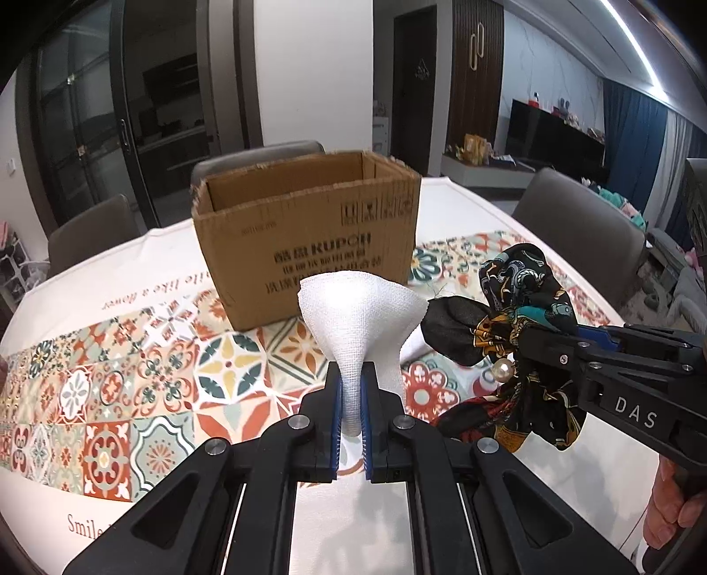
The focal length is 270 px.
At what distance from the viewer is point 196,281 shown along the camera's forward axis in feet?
1.238

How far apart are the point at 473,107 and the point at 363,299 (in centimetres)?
288.1

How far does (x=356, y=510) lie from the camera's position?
17.1cm

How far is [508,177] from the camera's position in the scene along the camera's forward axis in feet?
7.116

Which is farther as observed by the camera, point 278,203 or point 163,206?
point 163,206

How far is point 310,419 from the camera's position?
0.079m

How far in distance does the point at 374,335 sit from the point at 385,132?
3747 mm

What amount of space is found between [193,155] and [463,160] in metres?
2.917

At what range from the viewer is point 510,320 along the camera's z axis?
0.152 m

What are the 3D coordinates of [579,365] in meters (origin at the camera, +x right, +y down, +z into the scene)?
(0.103, 0.029, 0.087)

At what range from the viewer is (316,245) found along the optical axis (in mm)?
263

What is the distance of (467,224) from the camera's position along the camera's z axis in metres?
0.496

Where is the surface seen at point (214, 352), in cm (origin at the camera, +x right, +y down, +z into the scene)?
(-15.8, 6.0, 28.4)

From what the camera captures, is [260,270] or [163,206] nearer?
[260,270]

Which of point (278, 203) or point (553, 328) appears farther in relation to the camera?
point (278, 203)

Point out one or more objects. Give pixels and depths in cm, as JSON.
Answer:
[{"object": "worktop", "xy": [132, 367], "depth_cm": 25.9}, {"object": "box", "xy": [309, 239], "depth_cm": 25.5}, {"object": "plain white cloth", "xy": [358, 310], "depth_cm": 12.0}]

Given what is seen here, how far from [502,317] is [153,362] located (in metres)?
0.368

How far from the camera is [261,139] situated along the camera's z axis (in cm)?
113.4
